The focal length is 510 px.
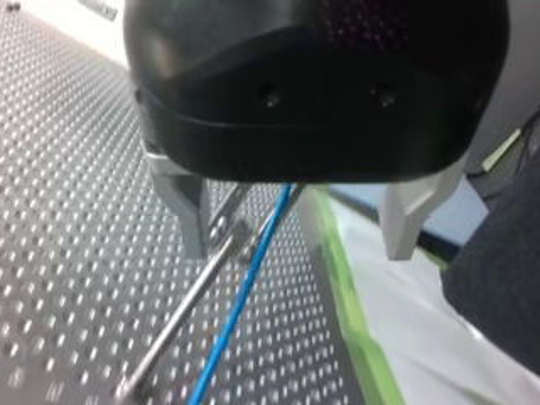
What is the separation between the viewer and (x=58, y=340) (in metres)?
0.293

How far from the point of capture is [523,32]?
1.356 metres

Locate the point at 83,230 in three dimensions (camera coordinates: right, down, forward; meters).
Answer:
(-0.144, 0.022, 0.394)

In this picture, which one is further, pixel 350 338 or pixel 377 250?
pixel 377 250

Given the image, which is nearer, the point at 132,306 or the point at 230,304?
the point at 132,306

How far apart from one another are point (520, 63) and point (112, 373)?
135.6 cm

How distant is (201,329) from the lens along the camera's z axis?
37.4cm

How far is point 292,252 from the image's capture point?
0.596 metres

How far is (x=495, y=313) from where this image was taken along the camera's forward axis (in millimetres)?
831

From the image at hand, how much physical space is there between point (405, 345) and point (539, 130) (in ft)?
3.002

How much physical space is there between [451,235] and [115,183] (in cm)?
74.6

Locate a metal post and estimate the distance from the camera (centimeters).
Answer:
(179, 318), 27.7 centimeters

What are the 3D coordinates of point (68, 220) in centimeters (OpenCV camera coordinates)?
(-15.6, 1.4, 39.3)

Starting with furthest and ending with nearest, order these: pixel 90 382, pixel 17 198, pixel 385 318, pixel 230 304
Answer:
pixel 385 318, pixel 230 304, pixel 17 198, pixel 90 382

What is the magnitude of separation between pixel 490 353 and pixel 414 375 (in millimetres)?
304

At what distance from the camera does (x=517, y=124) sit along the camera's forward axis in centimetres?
130.7

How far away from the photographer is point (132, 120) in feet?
2.159

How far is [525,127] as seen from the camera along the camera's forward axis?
1.290 meters
